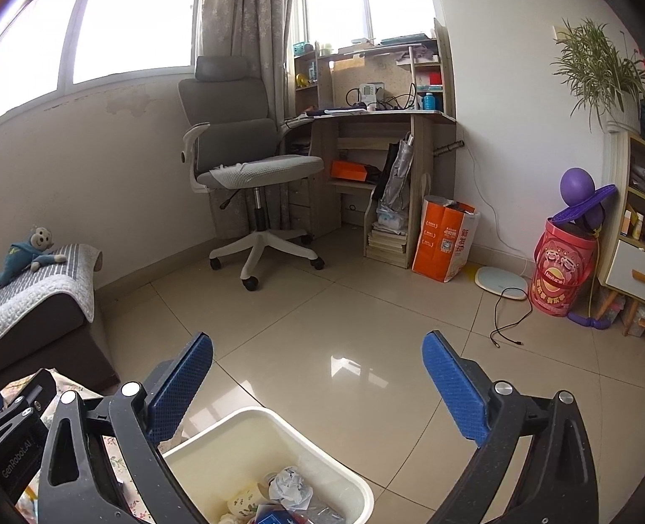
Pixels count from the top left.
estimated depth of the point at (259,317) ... 89 centimetres.
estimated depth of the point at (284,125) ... 121 centimetres.
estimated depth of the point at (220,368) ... 68 centimetres.
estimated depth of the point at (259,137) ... 116 centimetres.
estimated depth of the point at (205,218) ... 132 centimetres.
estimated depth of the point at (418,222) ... 108 centimetres.
